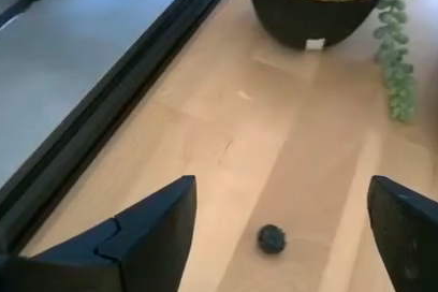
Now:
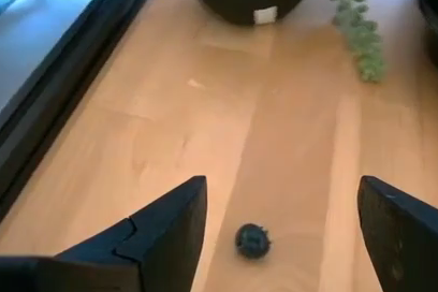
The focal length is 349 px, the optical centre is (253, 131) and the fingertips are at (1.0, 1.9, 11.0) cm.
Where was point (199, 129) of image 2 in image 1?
[241, 135]
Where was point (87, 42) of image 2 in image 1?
[160, 44]
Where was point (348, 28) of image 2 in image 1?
[387, 67]
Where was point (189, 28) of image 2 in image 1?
[245, 43]
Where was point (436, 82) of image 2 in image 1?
out of view
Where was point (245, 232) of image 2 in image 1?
[266, 231]
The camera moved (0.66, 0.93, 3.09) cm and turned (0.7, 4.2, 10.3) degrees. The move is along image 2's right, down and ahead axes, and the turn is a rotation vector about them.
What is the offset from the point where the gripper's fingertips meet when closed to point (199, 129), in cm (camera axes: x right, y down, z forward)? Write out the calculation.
Same point in image 1: (241, 135)
Lens distortion: small
With the camera's turn undone = (241, 135) rotated by (-0.7, -4.2, -10.3) degrees = (217, 144)
Disparity in x = 217 − 199 = 18 px
Pixels from centre = 217 − 253 = -36 px
Depth = (focal length × move right − pixels from centre × move ahead) / disparity = (349 × 0.66 − (-36) × 3.09) / 18 = (230.34 − (-111.24)) / 18 = 341.58 / 18 = 19.0 cm
Right of the camera = (x − centre x) × depth / focal length = (199 − 253) × 19.0 / 349 = -2.9 cm
Down from the camera = (y − centre y) × depth / focal length = (129 − 131) × 19.0 / 349 = -0.1 cm
Offset = (right, down, depth) − fingertips = (-2.9, -0.1, 19.0) − (1.0, 1.9, 11.0) = (-3.9, -2.0, 8.0) cm
Would closing now pinch that exact spot? no
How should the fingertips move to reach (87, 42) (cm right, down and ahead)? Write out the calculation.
Same point in image 1: (160, 44)
Lens distortion: small
With the camera's turn undone = (160, 44) rotated by (-0.7, -4.2, -10.3) degrees = (118, 67)
Disparity in x = 118 − 87 = 31 px
Pixels from centre = 118 − 253 = -135 px
Depth = (focal length × move right − pixels from centre × move ahead) / disparity = (349 × 0.66 − (-135) × 3.09) / 31 = (230.34 − (-417.15)) / 31 = 647.49 / 31 = 20.9 cm
Right of the camera = (x − centre x) × depth / focal length = (87 − 253) × 20.9 / 349 = -9.9 cm
Down from the camera = (y − centre y) × depth / focal length = (42 − 131) × 20.9 / 349 = -5.3 cm
Offset = (right, down, depth) − fingertips = (-9.9, -5.3, 20.9) − (1.0, 1.9, 11.0) = (-10.9, -7.2, 9.9) cm
Would closing now pinch that exact spot? no
